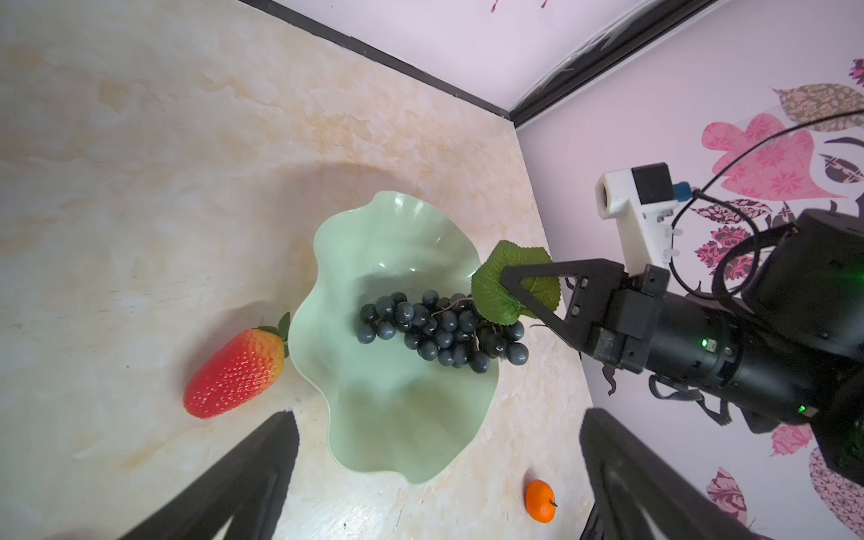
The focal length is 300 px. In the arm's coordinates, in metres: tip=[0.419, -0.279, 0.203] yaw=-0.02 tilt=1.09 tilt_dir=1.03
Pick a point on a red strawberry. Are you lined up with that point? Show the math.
Red strawberry: at (244, 368)
Spot straight below the gripper: (254, 414)
Error right in the image: about -0.020 m
Error up in the image: about 0.027 m
Image right, in the arm's axes = (cos(yaw), sin(yaw)) = (cos(-0.02), sin(-0.02)) = (1.000, -0.020)
Image up, in the arm's axes = (-sin(yaw), cos(yaw)) = (0.020, 1.000)
Move = error right * image right + error up * image up = -0.020 * (1.000, -0.020) + 0.027 * (0.020, 1.000) = (-0.019, 0.027) m
Goal = tip + move = (0.419, -0.279) + (-0.019, 0.027) = (0.400, -0.252) m
Length of the move = sqrt((-0.019)^2 + 0.027^2) = 0.033 m
Lined up (within 0.02 m)? 0.033 >= 0.02, so no
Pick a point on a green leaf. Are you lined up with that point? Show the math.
Green leaf: at (499, 306)
Spot straight below the gripper: (254, 414)
Error right in the image: about 0.134 m
Error up in the image: about 0.073 m
Image right, in the arm's axes = (cos(yaw), sin(yaw)) = (cos(-0.02), sin(-0.02)) = (1.000, -0.020)
Image up, in the arm's axes = (-sin(yaw), cos(yaw)) = (0.020, 1.000)
Move = error right * image right + error up * image up = 0.134 * (1.000, -0.020) + 0.073 * (0.020, 1.000) = (0.135, 0.070) m
Goal = tip + move = (0.419, -0.279) + (0.135, 0.070) = (0.554, -0.209) m
Length of the move = sqrt(0.135^2 + 0.070^2) = 0.152 m
Lined up (within 0.02 m)? 0.152 >= 0.02, so no
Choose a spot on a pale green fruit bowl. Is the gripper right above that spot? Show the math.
Pale green fruit bowl: at (409, 407)
Spot straight below the gripper: (254, 414)
Error right in the image: about 0.133 m
Error up in the image: about 0.001 m
Image right, in the arm's axes = (cos(yaw), sin(yaw)) = (cos(-0.02), sin(-0.02)) = (1.000, -0.020)
Image up, in the arm's axes = (-sin(yaw), cos(yaw)) = (0.020, 1.000)
Move = error right * image right + error up * image up = 0.133 * (1.000, -0.020) + 0.001 * (0.020, 1.000) = (0.133, -0.002) m
Goal = tip + move = (0.419, -0.279) + (0.133, -0.002) = (0.552, -0.281) m
Length of the move = sqrt(0.133^2 + (-0.002)^2) = 0.133 m
Lined up (within 0.02 m)? 0.133 >= 0.02, so no
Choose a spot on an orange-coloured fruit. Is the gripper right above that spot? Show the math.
Orange-coloured fruit: at (541, 505)
Spot straight below the gripper: (254, 414)
Error right in the image: about 0.351 m
Error up in the image: about -0.110 m
Image right, in the arm's axes = (cos(yaw), sin(yaw)) = (cos(-0.02), sin(-0.02)) = (1.000, -0.020)
Image up, in the arm's axes = (-sin(yaw), cos(yaw)) = (0.020, 1.000)
Move = error right * image right + error up * image up = 0.351 * (1.000, -0.020) + (-0.110) * (0.020, 1.000) = (0.349, -0.117) m
Goal = tip + move = (0.419, -0.279) + (0.349, -0.117) = (0.768, -0.396) m
Length of the move = sqrt(0.349^2 + (-0.117)^2) = 0.368 m
Lined up (within 0.02 m)? 0.368 >= 0.02, so no
